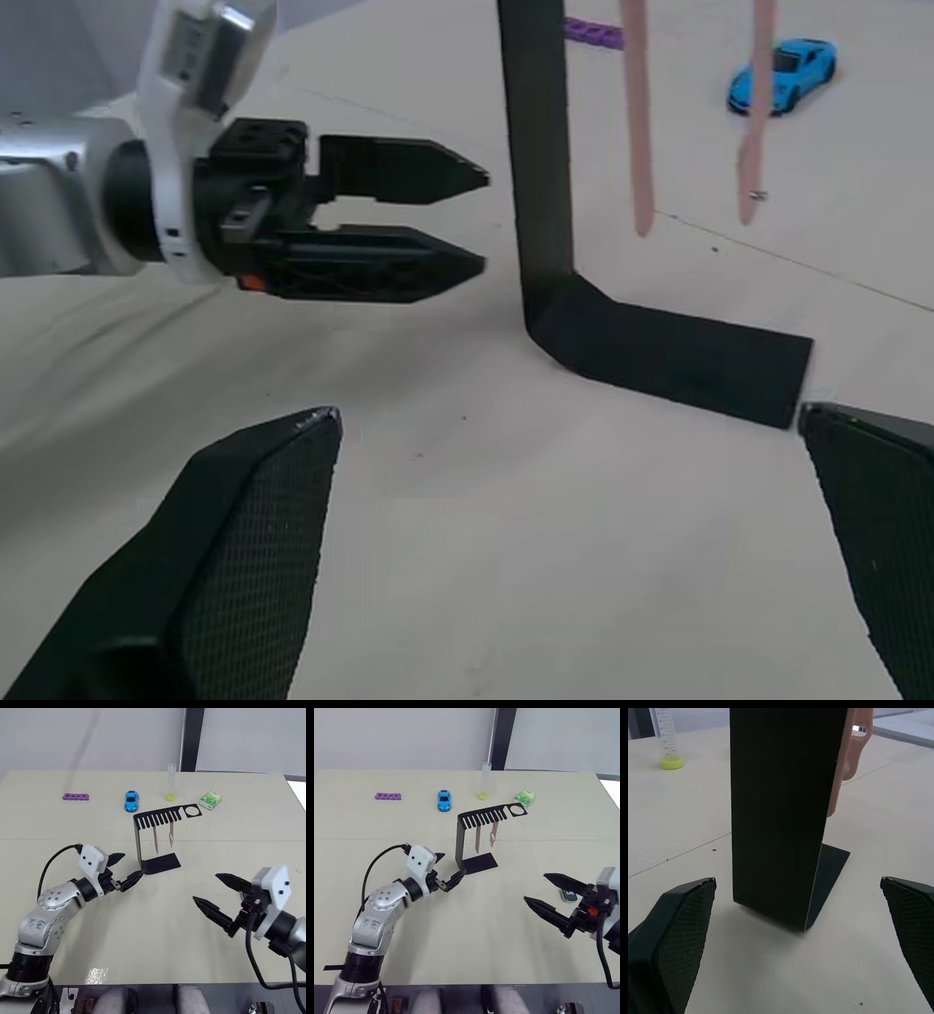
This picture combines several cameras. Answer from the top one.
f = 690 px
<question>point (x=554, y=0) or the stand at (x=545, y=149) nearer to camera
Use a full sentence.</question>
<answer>Of point (x=554, y=0) and the stand at (x=545, y=149), the one in front from the camera's view is point (x=554, y=0).</answer>
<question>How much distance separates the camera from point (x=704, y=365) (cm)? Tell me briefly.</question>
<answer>Looking through the camera, point (x=704, y=365) is about 29.7 cm away.</answer>
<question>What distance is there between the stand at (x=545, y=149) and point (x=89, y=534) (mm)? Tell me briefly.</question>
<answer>Straight-line distance, the stand at (x=545, y=149) to point (x=89, y=534): 236 mm.</answer>
